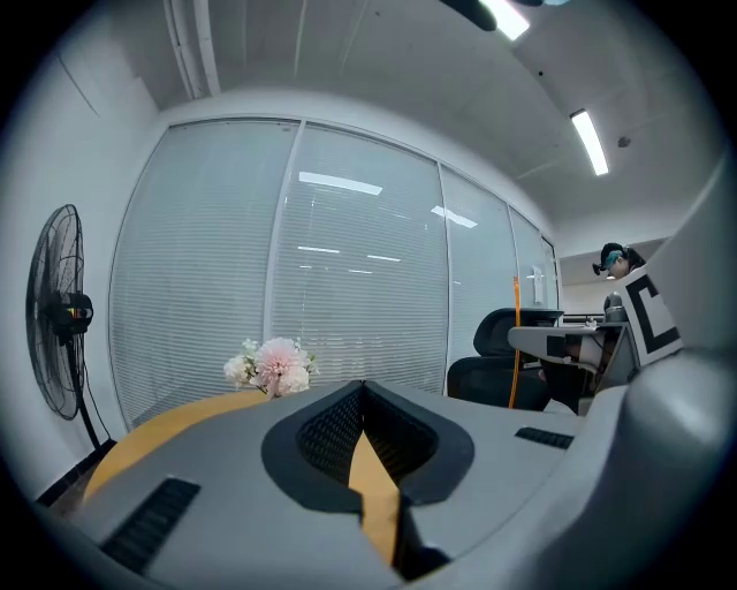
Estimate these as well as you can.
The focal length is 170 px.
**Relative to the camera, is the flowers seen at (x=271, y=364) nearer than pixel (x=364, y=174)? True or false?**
true

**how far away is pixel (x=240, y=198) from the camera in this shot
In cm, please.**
73 centimeters

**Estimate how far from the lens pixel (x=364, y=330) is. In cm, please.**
92 centimeters

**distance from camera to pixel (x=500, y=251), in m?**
1.43 meters

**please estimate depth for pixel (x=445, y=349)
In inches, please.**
43 inches

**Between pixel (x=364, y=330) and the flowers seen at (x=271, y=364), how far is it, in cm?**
73 centimeters

